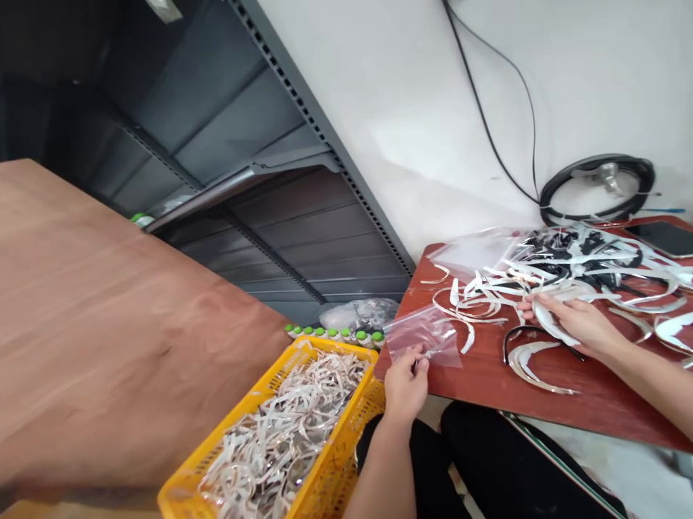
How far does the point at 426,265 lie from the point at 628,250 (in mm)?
440

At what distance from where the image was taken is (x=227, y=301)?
41.50 inches

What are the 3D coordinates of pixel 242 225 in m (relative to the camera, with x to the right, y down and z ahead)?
(-0.493, -0.216, 1.170)

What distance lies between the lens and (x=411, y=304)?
1.866 feet

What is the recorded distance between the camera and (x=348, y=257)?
3.479ft

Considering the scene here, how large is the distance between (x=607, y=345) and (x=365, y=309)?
0.945 metres

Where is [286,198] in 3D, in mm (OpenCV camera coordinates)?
(-212, -297, 866)

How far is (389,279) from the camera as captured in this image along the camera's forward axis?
1.080 m

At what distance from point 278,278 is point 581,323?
1.312m

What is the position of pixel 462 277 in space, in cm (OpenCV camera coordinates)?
(31.1, 6.5, 57.5)

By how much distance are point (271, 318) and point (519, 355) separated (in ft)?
3.725

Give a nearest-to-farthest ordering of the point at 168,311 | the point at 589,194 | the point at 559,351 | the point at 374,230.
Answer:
the point at 559,351
the point at 589,194
the point at 374,230
the point at 168,311

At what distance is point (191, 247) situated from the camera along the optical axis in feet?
6.426

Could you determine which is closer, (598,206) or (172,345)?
(598,206)

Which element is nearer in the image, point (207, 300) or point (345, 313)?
point (207, 300)

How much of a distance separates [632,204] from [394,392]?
0.765 meters

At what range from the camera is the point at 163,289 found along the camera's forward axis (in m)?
0.917

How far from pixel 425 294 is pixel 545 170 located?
1.589 feet

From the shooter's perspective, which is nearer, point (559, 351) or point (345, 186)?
point (559, 351)

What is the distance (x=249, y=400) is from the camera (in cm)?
85.3

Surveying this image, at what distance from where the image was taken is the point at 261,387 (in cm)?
89.1

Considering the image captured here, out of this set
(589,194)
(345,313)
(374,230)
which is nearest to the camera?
(589,194)

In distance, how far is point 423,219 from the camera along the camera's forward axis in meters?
0.759
